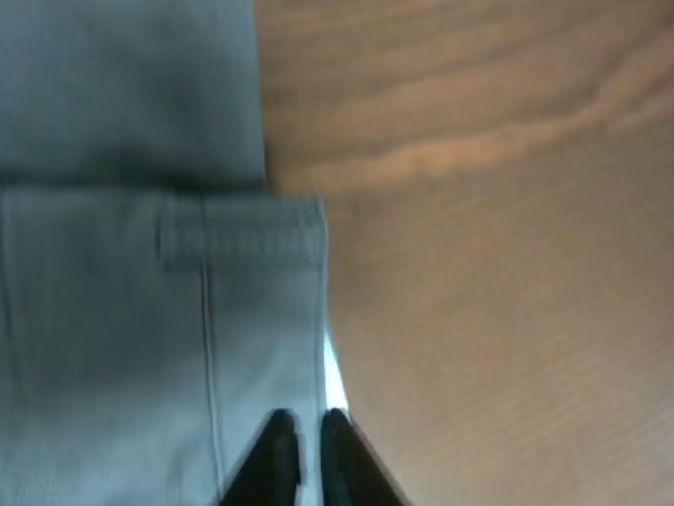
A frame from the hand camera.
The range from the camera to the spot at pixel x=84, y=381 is 163 mm.
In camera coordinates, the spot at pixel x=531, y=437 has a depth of 212 mm.
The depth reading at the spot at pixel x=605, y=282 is 233 mm.
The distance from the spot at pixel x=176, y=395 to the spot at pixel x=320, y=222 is 83 mm.
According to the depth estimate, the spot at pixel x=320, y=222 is 195 mm from the camera.
